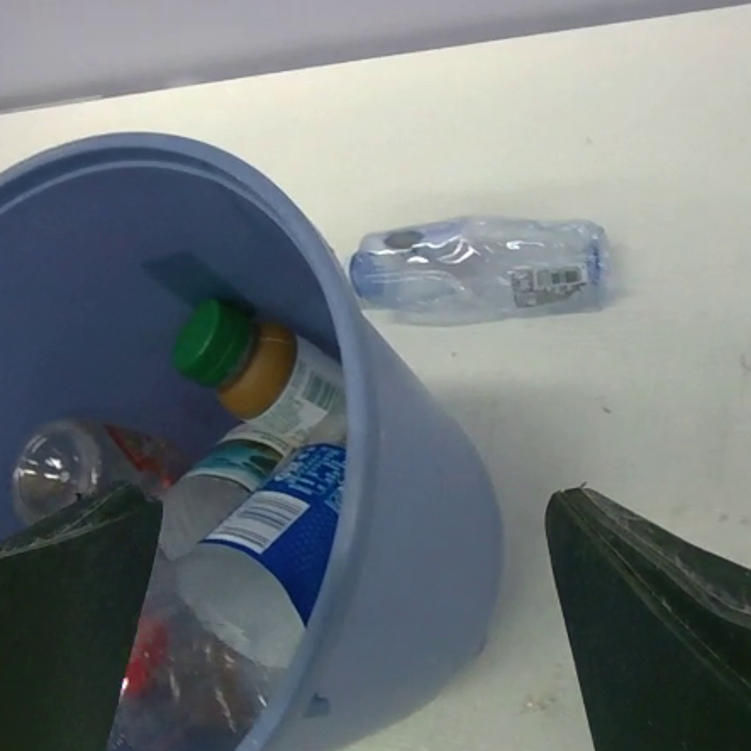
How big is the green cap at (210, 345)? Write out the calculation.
Actual span ~ 4.0 cm
Opposite edges: (191, 378), (235, 305)
Span in pixels = sqrt((235 - 191)**2 + (378 - 305)**2) = 85 px
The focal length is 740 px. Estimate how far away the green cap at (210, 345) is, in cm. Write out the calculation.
Distance = focal length * actual span / span in pixels = 740 * 4.0 / 85 = 34.8 cm
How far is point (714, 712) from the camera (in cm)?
8.1
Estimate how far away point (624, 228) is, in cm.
46.0
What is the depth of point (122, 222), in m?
0.304
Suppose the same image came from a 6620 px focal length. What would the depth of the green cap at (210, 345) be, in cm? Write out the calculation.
Distance = focal length * actual span / span in pixels = 6620 * 4.0 / 85 = 311.5 cm
